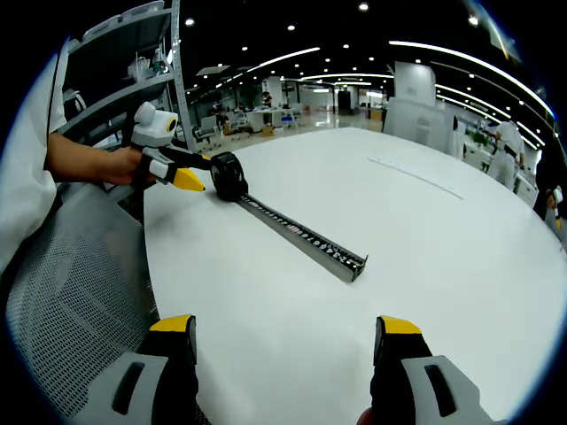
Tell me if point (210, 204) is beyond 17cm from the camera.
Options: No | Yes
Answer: Yes
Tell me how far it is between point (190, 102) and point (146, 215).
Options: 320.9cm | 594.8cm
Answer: 594.8cm
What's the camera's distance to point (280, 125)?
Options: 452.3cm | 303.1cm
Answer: 452.3cm
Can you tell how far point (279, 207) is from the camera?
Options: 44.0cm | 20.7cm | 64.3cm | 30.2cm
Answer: 30.2cm
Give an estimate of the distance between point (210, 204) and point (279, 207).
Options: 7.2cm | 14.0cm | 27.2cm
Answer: 14.0cm
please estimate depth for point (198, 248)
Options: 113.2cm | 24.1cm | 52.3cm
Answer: 24.1cm
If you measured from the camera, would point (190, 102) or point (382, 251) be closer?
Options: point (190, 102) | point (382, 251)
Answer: point (382, 251)
